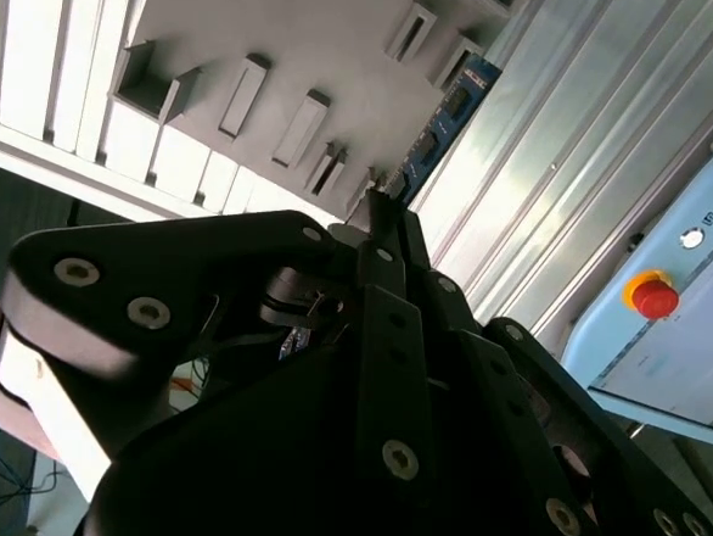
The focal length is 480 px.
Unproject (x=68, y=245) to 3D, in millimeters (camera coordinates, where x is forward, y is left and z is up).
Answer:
(78, 47, 4)

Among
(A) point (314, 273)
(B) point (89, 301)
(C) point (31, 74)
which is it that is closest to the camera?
(B) point (89, 301)

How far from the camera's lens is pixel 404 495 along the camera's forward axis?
6.2 centimetres

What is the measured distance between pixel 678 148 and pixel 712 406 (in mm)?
263

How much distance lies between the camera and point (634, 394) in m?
0.439

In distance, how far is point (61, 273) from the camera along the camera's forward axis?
0.239ft

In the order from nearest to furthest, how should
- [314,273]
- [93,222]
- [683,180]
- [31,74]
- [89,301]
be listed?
1. [89,301]
2. [314,273]
3. [31,74]
4. [683,180]
5. [93,222]

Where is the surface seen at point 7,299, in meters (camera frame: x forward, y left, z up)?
(0.071, 0.052, -0.005)

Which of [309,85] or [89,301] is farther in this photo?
[309,85]

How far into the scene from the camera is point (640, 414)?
450mm

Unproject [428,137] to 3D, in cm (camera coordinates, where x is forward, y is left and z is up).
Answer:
(15.8, -2.4, 4.3)

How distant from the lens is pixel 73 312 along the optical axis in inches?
2.68

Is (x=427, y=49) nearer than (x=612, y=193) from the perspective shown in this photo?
Yes

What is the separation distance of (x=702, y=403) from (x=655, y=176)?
0.779 feet

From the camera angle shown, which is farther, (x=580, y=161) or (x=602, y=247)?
(x=602, y=247)

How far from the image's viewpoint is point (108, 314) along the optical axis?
0.232 feet

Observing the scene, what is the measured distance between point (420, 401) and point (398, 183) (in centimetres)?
9.8

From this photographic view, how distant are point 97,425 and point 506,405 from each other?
0.066 meters

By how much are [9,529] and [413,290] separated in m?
2.475

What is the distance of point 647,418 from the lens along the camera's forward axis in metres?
0.454

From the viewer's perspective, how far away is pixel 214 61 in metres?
0.324

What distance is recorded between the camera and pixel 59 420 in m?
0.072

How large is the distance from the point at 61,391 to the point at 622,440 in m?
0.104
